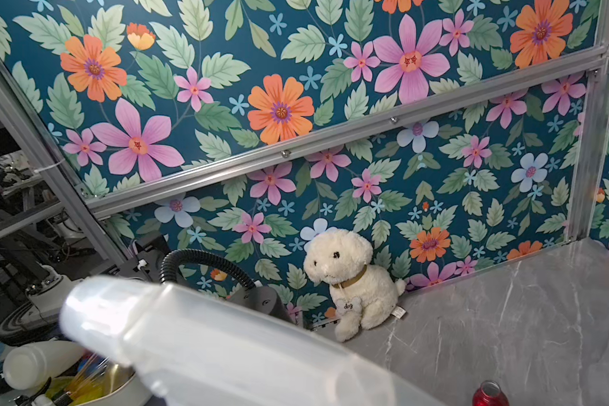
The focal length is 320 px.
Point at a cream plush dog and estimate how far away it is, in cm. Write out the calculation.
Location: (365, 293)
Edges: (332, 229), (377, 325)
Apparent span = √((377 − 332)² + (325 − 229)²) = 106 px
True span ≈ 22.0 cm
Distance from the camera = focal length × true span / apparent span = 320 × 22.0 / 106 = 66.4 cm
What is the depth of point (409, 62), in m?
0.57
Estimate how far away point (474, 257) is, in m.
0.81
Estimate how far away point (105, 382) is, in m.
0.67
